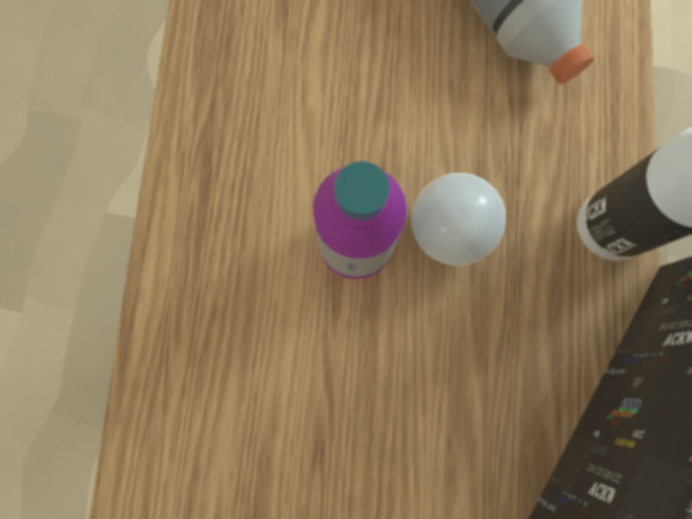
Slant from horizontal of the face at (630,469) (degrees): 90
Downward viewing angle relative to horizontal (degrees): 79
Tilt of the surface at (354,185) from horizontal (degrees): 0
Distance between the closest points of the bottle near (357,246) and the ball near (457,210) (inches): 0.4
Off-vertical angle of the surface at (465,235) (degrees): 55
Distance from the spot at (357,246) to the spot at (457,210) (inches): 3.2
